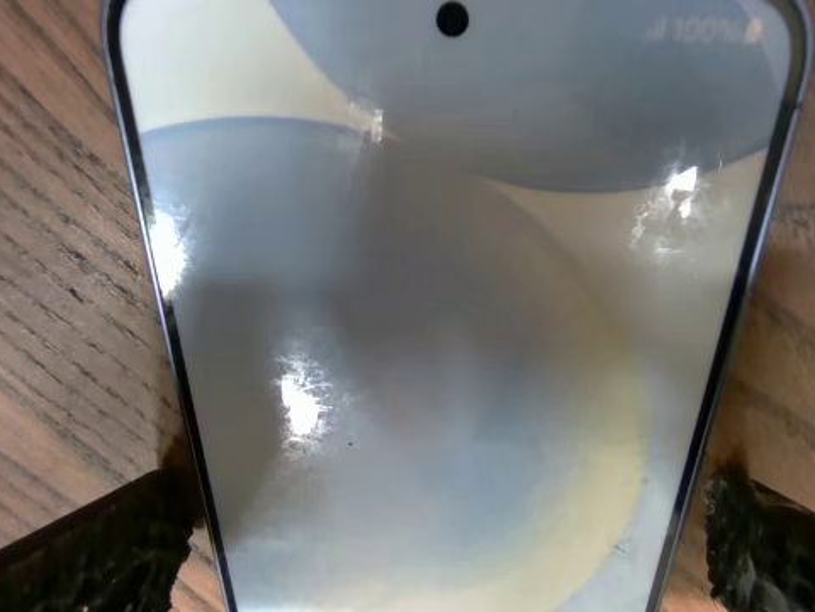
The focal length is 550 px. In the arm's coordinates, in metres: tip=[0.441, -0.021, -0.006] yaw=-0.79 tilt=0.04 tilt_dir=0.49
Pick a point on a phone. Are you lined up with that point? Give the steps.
Phone: pixel (457, 184)
Going straight down, the gripper lands at: (450, 502)
Offset right in the picture ≈ 0.000 m
Offset up in the picture ≈ 0.056 m
Picture right, in the arm's axes = (cos(yaw), sin(yaw)) = (cos(-0.79), sin(-0.79)) = (0.704, -0.710)
Picture up, in the arm's axes = (-sin(yaw), cos(yaw)) = (0.710, 0.704)
Move = offset right × picture right + offset up × picture up = 0.000 × (0.704, -0.710) + 0.056 × (0.710, 0.704) = (0.040, 0.039) m
Target = tip + move = (0.441, -0.021) + (0.040, 0.039) = (0.481, 0.018) m
Length of the move = √(0.040² + 0.039²) = 0.056 m
Lined up (within 0.02 m)? 0.056 ≥ 0.02, so no
